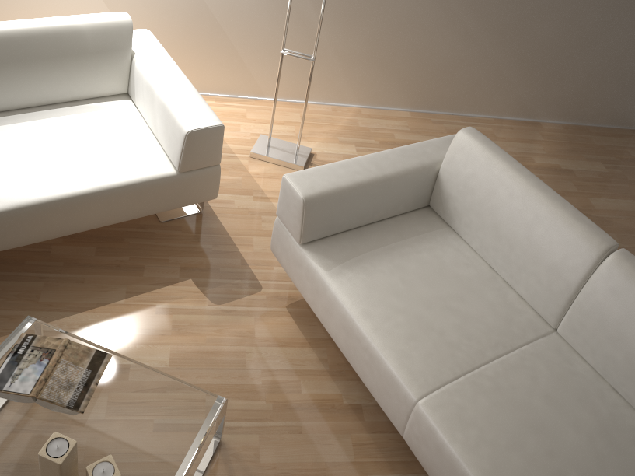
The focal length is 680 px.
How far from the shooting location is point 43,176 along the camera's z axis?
2550 millimetres

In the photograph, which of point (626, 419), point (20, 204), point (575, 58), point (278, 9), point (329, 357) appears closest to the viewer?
point (626, 419)

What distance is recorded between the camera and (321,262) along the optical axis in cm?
248

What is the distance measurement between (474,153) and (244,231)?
3.59 feet

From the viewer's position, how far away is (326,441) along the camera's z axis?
7.96ft

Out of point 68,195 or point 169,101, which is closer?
point 68,195

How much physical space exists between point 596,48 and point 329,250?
245 cm

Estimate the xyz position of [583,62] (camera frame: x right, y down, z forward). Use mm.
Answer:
(1611, -1047, 4004)

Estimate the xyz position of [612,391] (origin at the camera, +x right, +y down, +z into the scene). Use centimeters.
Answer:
(92, 47, 226)

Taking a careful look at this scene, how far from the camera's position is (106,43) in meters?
2.87

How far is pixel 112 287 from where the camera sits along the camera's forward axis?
2.74 m

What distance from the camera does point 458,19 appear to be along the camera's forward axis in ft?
12.2

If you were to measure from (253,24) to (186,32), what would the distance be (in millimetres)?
373

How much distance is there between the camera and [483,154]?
101 inches

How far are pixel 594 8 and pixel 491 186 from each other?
6.31 ft

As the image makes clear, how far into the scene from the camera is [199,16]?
11.6 feet

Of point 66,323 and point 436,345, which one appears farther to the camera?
point 66,323

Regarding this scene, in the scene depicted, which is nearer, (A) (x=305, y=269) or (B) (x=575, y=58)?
(A) (x=305, y=269)

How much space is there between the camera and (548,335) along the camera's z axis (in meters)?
2.39

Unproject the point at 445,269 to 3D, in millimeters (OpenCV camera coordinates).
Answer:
(464, 109, 2530)

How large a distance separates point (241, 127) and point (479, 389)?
205cm

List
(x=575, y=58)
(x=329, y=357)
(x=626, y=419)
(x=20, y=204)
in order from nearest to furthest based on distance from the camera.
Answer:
(x=626, y=419) → (x=20, y=204) → (x=329, y=357) → (x=575, y=58)

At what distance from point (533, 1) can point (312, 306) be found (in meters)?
2.30
